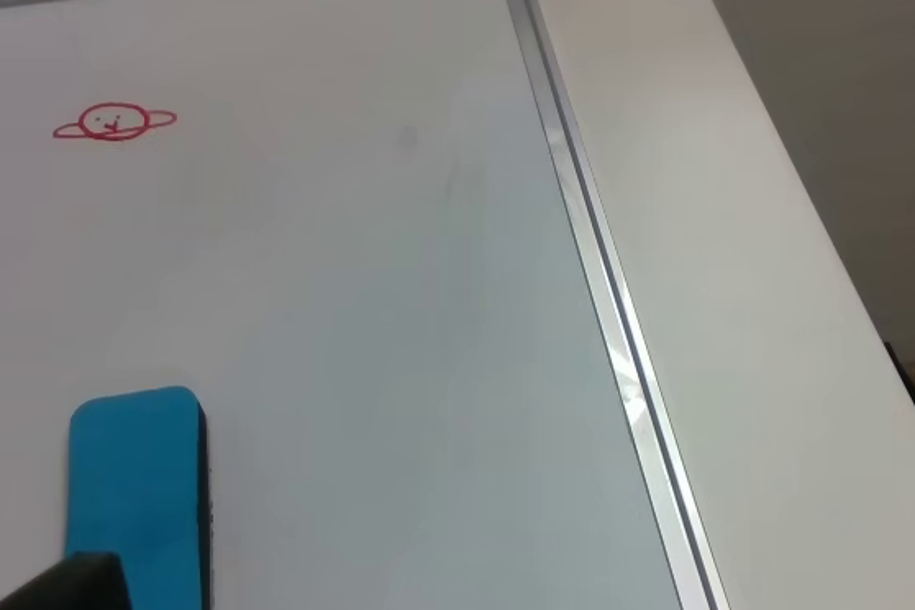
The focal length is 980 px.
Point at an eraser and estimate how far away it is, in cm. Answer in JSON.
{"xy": [141, 520], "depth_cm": 39.9}
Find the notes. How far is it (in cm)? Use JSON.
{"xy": [110, 123], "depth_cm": 58.1}
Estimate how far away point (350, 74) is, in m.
0.605
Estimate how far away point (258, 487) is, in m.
0.421
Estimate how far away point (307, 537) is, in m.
0.405
